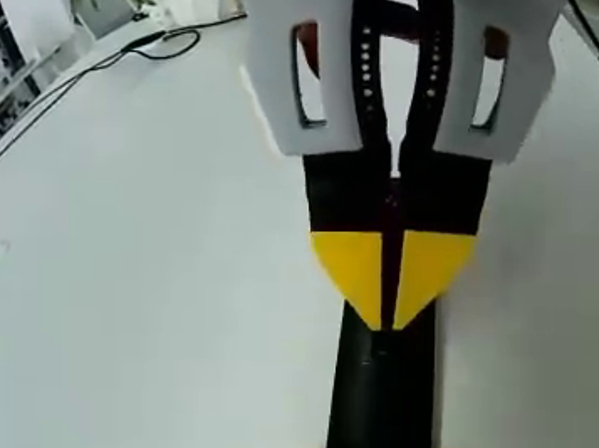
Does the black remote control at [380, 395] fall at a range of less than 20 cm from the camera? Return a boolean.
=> True
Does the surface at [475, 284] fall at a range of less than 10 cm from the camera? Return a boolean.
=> False
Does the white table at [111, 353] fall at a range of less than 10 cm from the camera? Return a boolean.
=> False
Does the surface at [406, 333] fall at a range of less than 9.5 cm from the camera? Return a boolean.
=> False
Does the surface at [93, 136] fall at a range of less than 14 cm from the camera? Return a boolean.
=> False
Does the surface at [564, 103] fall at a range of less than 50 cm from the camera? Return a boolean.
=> True
